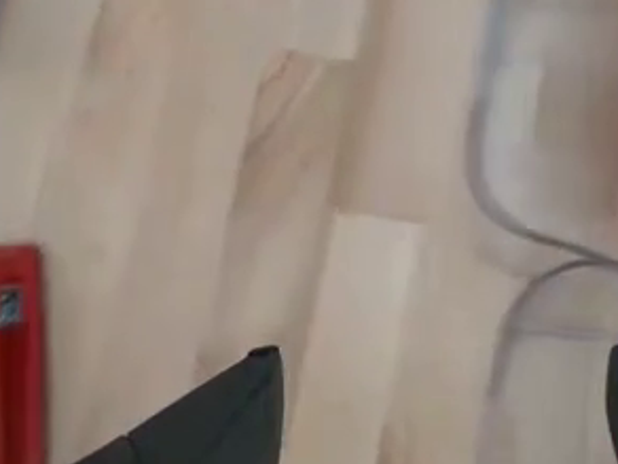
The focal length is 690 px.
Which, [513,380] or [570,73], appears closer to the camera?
[513,380]

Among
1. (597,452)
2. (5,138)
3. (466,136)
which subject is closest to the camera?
(597,452)

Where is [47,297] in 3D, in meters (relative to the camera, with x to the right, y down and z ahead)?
(-0.124, 0.032, 0.343)

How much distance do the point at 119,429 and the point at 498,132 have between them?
23.0 cm

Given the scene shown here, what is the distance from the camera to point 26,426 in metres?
0.317

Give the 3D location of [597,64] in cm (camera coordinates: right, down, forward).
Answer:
(14.7, -8.5, 33.7)

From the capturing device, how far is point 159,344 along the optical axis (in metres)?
0.332

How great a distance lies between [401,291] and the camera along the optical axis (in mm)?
324

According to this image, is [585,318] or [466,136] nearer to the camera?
[585,318]

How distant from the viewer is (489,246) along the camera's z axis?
32.3cm

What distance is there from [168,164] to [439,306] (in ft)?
0.495

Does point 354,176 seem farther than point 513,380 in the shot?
Yes

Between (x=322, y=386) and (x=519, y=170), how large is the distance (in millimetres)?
142

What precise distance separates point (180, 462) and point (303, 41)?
0.316m

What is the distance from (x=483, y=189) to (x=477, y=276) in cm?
4.3

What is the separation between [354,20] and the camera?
35.8 cm

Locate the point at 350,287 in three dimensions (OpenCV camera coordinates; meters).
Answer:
(0.021, 0.026, 0.327)

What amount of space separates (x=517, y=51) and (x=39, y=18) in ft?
0.816

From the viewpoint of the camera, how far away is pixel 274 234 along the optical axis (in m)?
0.338

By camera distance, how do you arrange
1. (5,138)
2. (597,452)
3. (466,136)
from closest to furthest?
(597,452) → (466,136) → (5,138)

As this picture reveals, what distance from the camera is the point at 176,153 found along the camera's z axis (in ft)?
1.157

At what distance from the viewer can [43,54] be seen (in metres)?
0.373

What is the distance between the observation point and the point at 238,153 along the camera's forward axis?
34.9 centimetres
